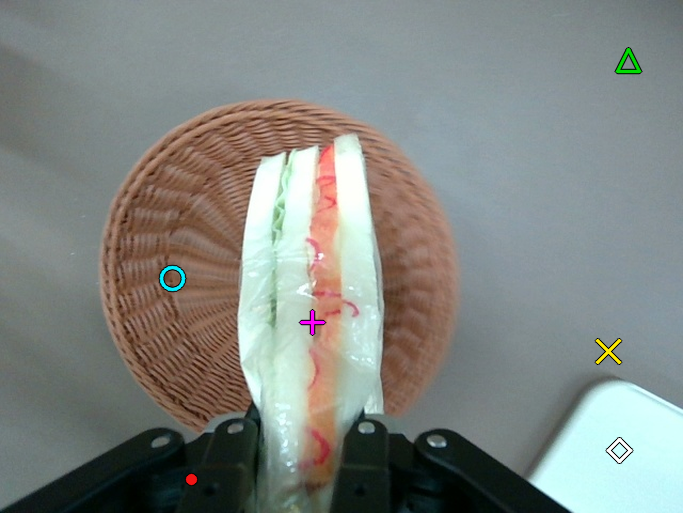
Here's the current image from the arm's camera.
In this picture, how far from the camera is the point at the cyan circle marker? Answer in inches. about 15.0 inches
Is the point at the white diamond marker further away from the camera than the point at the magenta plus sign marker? yep
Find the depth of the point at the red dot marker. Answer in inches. about 3.5 inches
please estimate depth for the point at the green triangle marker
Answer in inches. about 13.4 inches
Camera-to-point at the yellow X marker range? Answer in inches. about 14.9 inches
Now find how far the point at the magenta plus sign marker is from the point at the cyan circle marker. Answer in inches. about 11.4 inches
